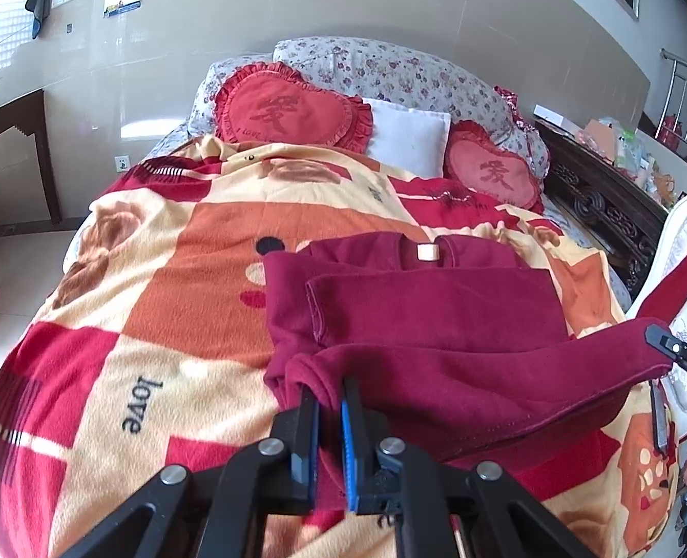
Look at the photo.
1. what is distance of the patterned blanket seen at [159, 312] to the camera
From the lens, the patterned blanket seen at [159, 312] is about 27.2 centimeters away.
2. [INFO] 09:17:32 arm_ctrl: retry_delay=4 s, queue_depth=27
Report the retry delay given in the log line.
4 s
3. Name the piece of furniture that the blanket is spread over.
A bed
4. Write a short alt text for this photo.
Robot grippers folding a maroon garment
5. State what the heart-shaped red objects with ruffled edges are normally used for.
Resting the head or decoration
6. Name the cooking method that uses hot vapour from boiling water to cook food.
Steaming
